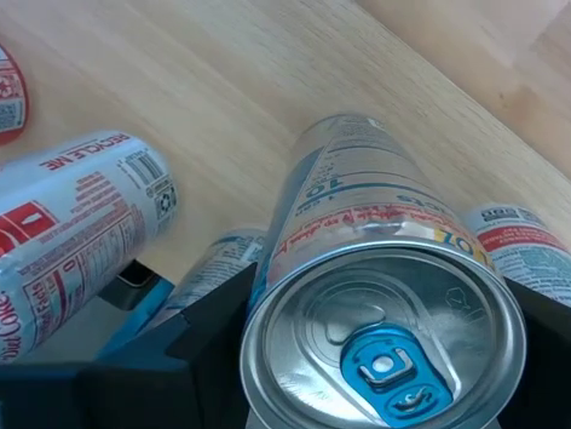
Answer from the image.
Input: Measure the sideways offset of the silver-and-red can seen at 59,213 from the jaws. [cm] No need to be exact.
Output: 11 cm left
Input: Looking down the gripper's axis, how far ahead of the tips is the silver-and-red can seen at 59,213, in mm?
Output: about 39 mm
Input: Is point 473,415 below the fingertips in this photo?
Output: yes
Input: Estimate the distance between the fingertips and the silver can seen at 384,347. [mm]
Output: about 40 mm
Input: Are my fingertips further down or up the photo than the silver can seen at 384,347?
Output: up
